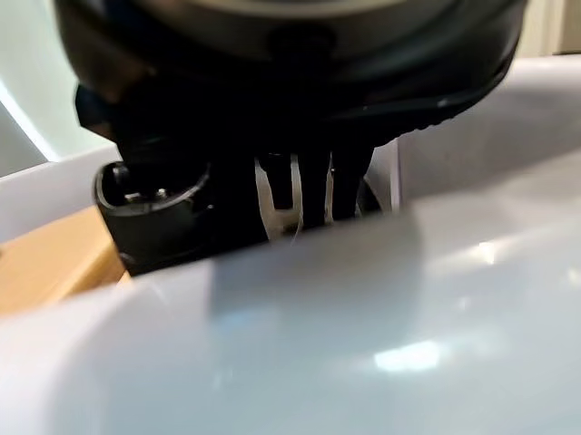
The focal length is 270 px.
Along the camera's viewing axis, point <14, 360> is 0.06 m out.
Along the camera's viewing axis, point <228, 297> is 0.06 m out.
The picture puts point <124, 344> at a depth of 0.06 m.
The distance separating point <283, 268> and point <100, 320> is roughly 0.05 m.
